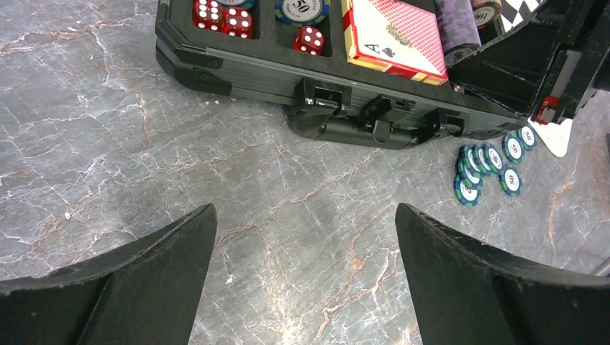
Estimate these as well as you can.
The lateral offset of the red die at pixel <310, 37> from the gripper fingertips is 3 millimeters right.
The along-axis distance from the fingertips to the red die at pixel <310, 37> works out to 130 millimeters.
